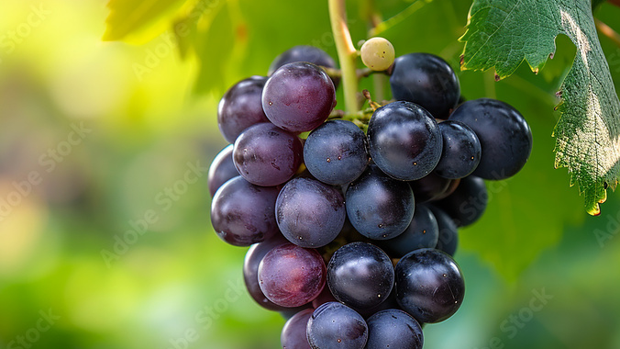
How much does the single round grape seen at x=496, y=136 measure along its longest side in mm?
21 millimeters
